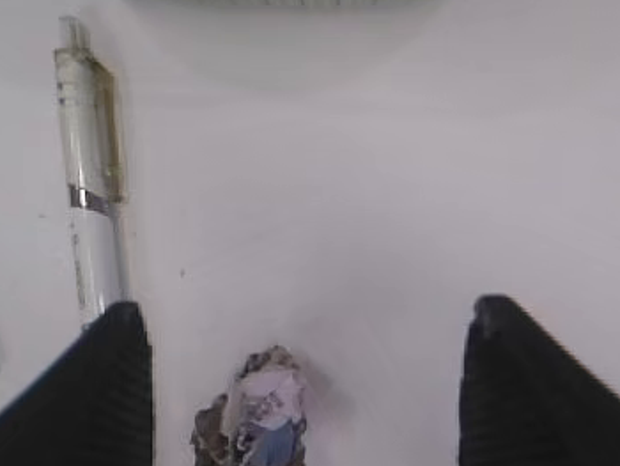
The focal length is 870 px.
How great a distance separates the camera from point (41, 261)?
0.260 m

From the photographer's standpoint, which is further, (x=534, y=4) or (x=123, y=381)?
(x=534, y=4)

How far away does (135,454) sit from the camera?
0.111 m

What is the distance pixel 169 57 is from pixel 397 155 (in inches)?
3.05

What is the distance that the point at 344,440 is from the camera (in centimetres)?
24.8

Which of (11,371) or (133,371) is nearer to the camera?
(133,371)

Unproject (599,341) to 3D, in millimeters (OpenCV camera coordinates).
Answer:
(81, 30, 248)

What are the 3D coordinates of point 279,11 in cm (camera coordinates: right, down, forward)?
(-1.0, -6.9, 26.7)

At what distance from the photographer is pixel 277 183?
260mm

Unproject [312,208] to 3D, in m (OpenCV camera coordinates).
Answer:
(0.001, -0.007, 0.258)

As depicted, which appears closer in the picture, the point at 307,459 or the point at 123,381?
the point at 123,381

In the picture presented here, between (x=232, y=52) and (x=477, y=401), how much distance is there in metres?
0.179

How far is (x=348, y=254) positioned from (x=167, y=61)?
0.271 ft

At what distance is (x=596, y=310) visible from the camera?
249 mm

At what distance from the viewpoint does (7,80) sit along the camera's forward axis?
0.882ft

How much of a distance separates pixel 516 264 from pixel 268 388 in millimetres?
82

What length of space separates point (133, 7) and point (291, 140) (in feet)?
0.220

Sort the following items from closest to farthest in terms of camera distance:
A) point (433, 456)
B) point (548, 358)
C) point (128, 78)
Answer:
1. point (548, 358)
2. point (433, 456)
3. point (128, 78)

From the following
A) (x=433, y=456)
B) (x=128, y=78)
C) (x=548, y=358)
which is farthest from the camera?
(x=128, y=78)

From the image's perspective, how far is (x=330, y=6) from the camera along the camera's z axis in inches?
9.87

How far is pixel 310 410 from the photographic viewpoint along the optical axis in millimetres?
250

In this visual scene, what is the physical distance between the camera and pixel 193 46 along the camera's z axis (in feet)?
0.879

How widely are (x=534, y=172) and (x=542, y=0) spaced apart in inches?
2.17
